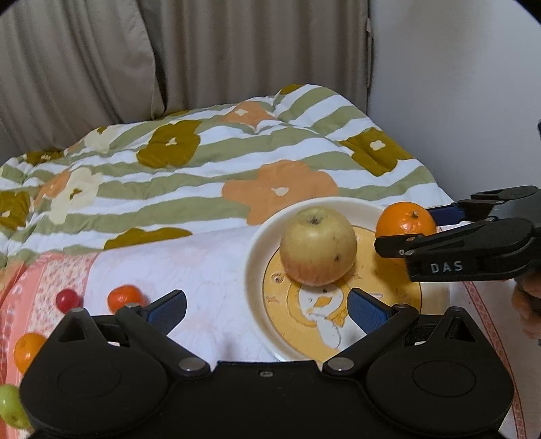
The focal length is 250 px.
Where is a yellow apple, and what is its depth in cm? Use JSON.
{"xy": [319, 246], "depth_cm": 20.0}
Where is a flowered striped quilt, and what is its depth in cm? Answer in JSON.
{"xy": [203, 176], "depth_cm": 68.4}
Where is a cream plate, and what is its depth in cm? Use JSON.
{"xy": [267, 236], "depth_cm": 25.3}
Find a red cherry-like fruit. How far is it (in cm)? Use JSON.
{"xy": [67, 299], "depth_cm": 21.6}
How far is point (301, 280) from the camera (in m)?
0.218
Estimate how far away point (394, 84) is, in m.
0.876
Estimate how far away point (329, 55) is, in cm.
99.4
